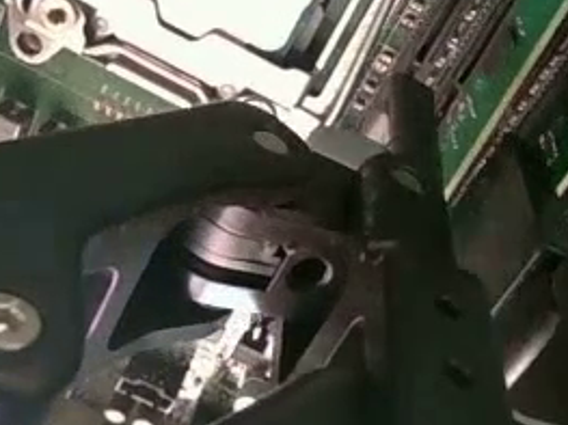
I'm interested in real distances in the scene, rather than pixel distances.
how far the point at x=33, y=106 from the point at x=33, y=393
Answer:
14.2 cm
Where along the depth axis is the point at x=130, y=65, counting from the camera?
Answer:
18.9 cm
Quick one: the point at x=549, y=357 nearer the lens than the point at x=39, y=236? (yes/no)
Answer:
no
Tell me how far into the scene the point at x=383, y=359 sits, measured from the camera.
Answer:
8.8 cm
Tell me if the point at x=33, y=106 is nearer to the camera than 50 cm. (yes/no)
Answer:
yes
